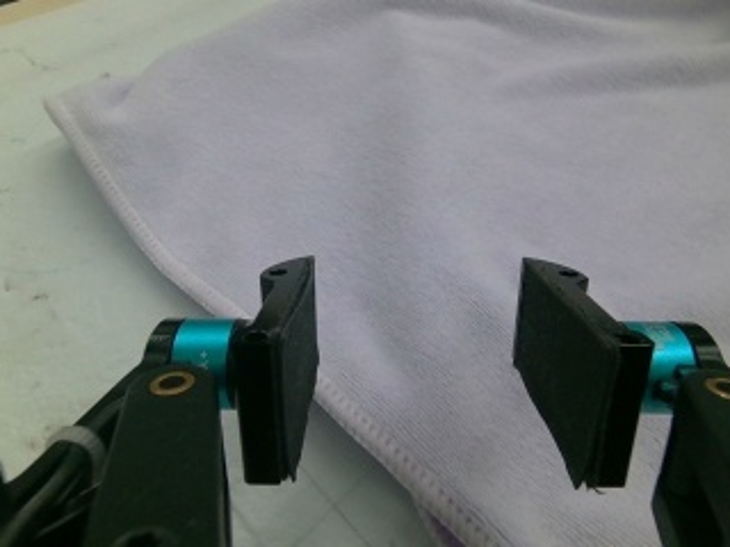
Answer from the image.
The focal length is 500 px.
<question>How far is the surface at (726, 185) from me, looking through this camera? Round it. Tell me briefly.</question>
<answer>Estimated at 22 centimeters.</answer>
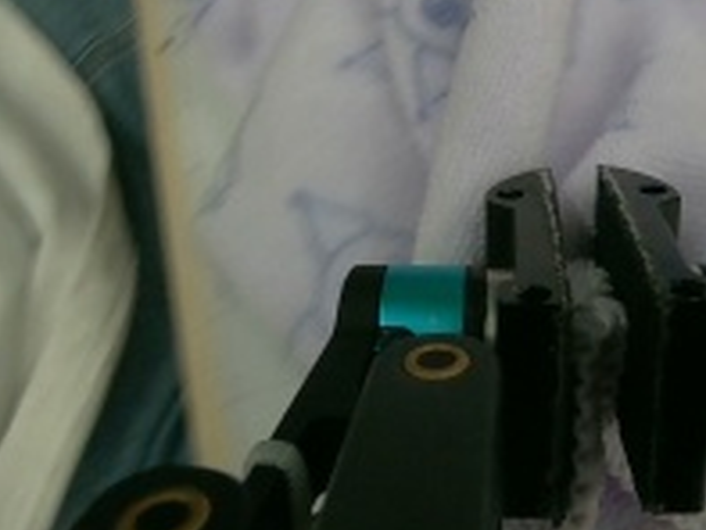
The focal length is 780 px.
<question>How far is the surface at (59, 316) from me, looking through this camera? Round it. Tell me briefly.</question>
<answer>Estimated at 28 centimeters.</answer>
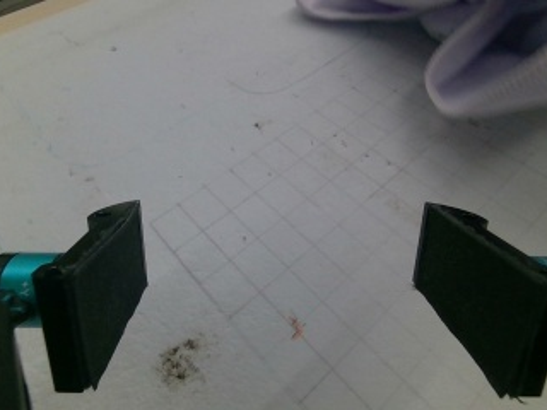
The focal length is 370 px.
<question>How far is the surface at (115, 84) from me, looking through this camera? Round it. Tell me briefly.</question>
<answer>Estimated at 28 centimeters.</answer>
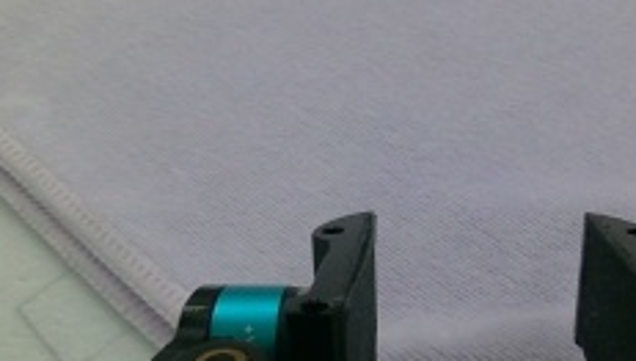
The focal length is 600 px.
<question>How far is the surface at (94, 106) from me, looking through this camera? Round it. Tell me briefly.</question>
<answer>Estimated at 19 centimeters.</answer>
